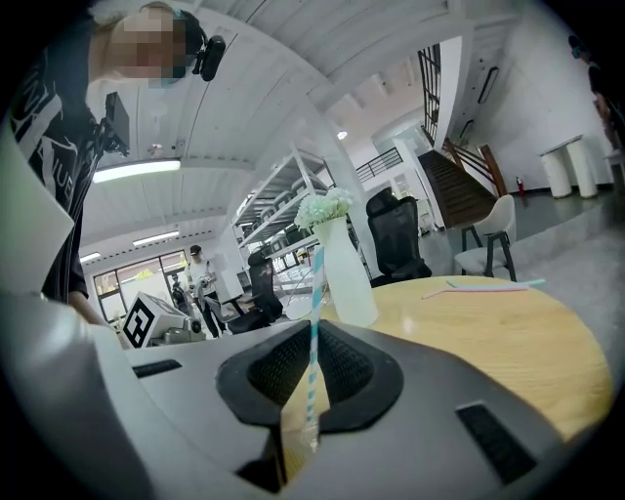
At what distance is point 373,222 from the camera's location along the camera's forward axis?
124.7 cm

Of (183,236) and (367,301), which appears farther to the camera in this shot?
(183,236)

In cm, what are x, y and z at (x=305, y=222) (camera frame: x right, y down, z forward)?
(-1.9, -6.0, 31.9)

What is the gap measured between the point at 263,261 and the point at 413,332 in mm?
1669

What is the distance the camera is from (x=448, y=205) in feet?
7.69

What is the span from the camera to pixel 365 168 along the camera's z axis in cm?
603.2

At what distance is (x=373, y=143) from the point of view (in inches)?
220.53

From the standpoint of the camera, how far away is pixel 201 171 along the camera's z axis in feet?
6.71

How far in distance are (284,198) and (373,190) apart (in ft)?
19.13

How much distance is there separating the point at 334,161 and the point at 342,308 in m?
1.68

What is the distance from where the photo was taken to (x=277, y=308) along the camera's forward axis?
60.18 inches

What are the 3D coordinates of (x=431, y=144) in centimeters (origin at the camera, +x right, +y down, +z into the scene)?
(449.5, -405.1, 404.2)

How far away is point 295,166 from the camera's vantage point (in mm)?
1497

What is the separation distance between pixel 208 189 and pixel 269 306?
9.191 ft

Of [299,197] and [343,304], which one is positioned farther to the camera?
[299,197]

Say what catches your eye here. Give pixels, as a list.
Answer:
- blue-and-white striped straw (315, 294)

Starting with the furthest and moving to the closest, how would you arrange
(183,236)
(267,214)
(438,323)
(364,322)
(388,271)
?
(183,236) → (267,214) → (388,271) → (364,322) → (438,323)

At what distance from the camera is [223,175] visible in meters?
2.44
